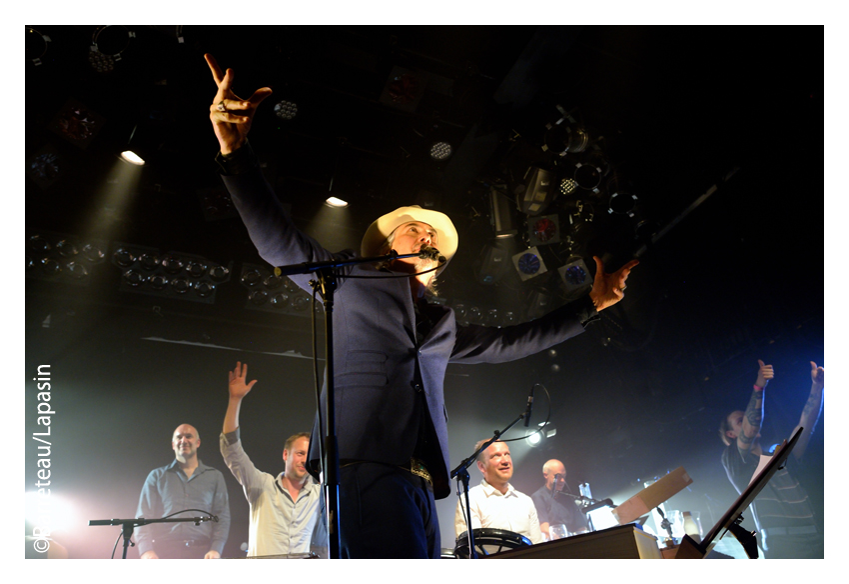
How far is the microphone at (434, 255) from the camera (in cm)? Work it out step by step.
Edges: (419, 250), (447, 260)
Actual size across the line of sight: about 11.1 cm
Apparent size = sqrt((447 - 419)^2 + (260 - 250)^2) = 30 px
Focal length: about 530 px
Distance from the camera = focal length * actual size / apparent size = 530 * 11.1 / 30 = 196.1 cm
